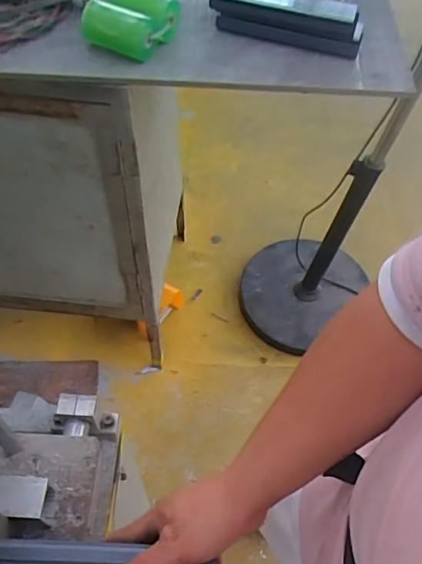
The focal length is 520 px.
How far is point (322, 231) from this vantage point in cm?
165.9

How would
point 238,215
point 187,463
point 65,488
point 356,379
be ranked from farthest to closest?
point 238,215
point 187,463
point 65,488
point 356,379

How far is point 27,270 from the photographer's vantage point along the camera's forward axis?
116.5 centimetres

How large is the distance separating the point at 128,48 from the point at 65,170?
0.227 meters

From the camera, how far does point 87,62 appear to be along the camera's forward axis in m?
0.780

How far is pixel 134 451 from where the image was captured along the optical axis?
1314 millimetres

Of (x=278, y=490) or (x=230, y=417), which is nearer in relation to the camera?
(x=278, y=490)

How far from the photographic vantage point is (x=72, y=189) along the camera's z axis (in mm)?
928

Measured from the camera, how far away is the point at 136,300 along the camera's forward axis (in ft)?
4.028

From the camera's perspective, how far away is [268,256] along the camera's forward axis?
1.802 metres

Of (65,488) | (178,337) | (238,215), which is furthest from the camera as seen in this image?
(238,215)

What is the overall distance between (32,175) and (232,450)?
851 millimetres

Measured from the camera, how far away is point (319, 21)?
79.6 cm

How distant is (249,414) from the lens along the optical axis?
4.741 ft

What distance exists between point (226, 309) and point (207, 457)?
1.672 ft

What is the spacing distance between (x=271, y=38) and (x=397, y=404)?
0.623m

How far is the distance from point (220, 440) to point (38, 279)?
62.6cm

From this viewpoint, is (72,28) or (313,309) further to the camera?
(313,309)

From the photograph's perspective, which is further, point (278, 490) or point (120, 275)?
point (120, 275)

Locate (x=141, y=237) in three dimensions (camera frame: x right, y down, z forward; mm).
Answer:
(-139, -88, 1042)

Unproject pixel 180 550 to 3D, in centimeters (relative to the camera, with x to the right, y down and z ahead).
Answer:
(-2.6, 22.7, 42.6)

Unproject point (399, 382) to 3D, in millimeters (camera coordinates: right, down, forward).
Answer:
(147, 78, 399)

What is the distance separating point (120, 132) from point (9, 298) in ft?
2.094
